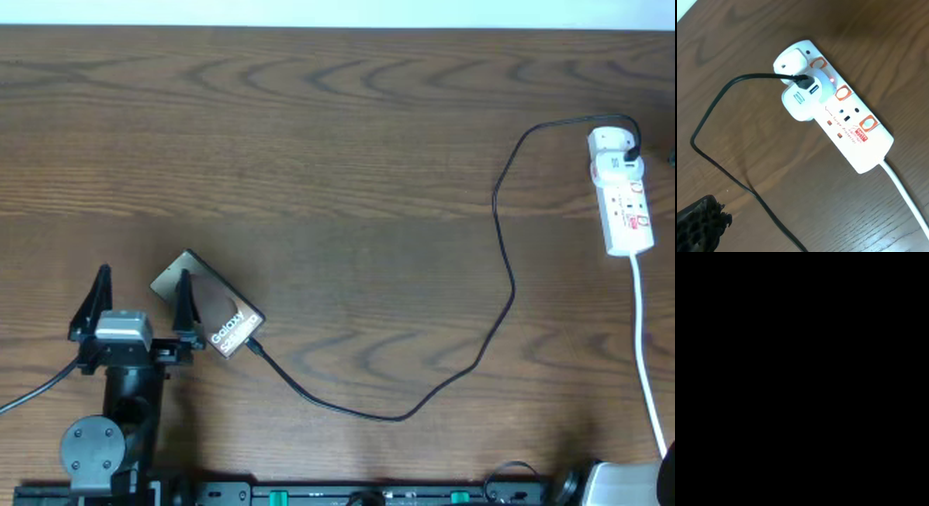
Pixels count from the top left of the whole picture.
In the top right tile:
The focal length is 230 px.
**Should you shift left or right to be lined up with the white adapter at (800, 101)?
a) right
b) left**
b) left

**Tell me how much farther the gripper must advance to line up with the white adapter at (800, 101).
a) 37.8 cm
b) 20.3 cm
c) 10.9 cm**
b) 20.3 cm

